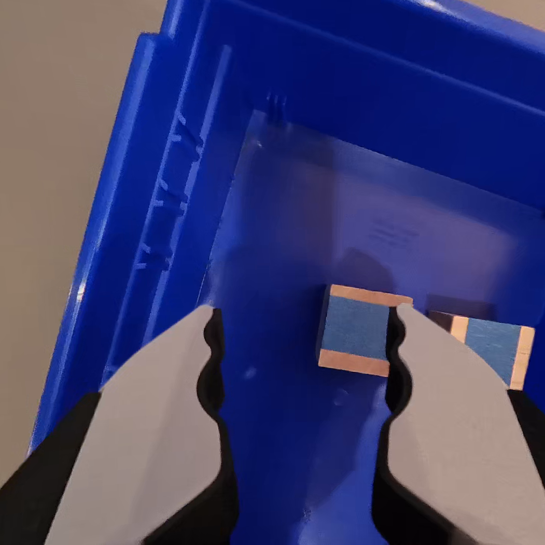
Which is further into the scene, pixel [2, 46] or the blue bin at [431, 50]? Answer in a sentence.
Pixel [2, 46] is deeper.
How far off is pixel [309, 470] from whoever took this picture? Tell me briefly.
Close to 22.6cm.
How far back from the lens is pixel [446, 509]? Answer in a sentence.
It's 6.0cm away.
Depth estimate for pixel [293, 210], please. Answer in a sentence.
I'd estimate 22.9cm.
pixel [201, 4] further from lens than pixel [3, 176]
Return a boolean.
false
Estimate the distance between the camera and pixel [76, 39]. Tell me briefly.
Roughly 24.2cm from the viewpoint.
